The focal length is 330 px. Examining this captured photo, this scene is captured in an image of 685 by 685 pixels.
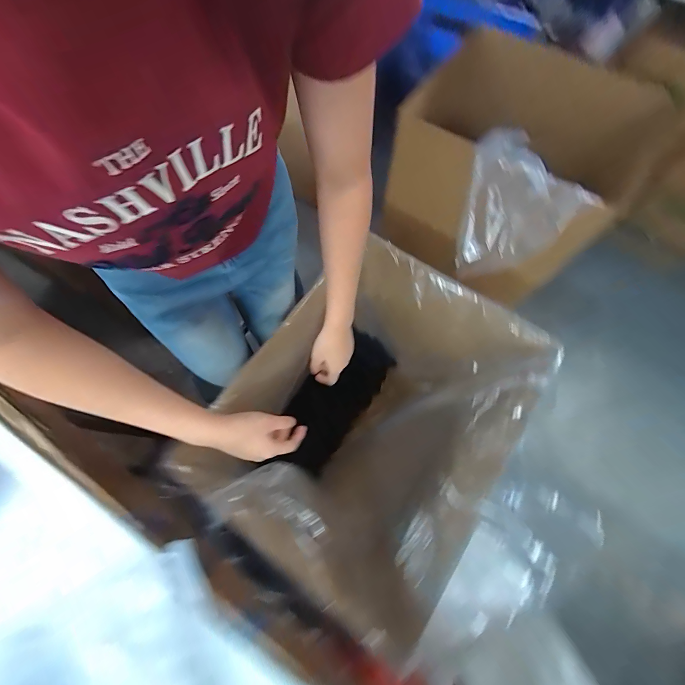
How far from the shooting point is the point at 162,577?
14.09 inches

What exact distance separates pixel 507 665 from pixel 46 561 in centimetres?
79.6

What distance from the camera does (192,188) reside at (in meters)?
0.225

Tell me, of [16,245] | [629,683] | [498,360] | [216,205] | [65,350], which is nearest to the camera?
[16,245]

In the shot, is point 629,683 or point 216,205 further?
point 629,683

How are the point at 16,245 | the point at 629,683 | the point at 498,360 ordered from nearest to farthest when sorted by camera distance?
1. the point at 16,245
2. the point at 498,360
3. the point at 629,683

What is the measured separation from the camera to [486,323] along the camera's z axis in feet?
2.190

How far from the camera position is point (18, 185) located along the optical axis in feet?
0.558

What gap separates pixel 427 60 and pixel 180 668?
1663 millimetres

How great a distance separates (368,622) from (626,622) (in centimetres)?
109.0

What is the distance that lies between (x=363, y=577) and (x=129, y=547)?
0.398 meters

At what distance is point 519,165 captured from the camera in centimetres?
82.0

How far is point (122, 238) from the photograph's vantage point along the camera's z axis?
0.747 feet

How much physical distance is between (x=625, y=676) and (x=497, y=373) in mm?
1146

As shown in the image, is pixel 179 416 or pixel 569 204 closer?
pixel 179 416

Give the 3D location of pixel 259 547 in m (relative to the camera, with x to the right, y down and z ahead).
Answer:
(-0.130, 0.319, 0.521)

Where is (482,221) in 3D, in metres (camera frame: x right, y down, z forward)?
(0.384, -0.332, 0.918)

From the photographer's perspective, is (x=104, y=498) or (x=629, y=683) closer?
(x=104, y=498)

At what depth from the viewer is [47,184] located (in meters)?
0.172

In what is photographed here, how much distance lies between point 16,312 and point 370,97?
36.1 cm

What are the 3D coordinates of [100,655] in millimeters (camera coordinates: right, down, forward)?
(-232, 300, 321)

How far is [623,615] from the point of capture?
1050 mm

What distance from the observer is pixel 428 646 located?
2.330ft
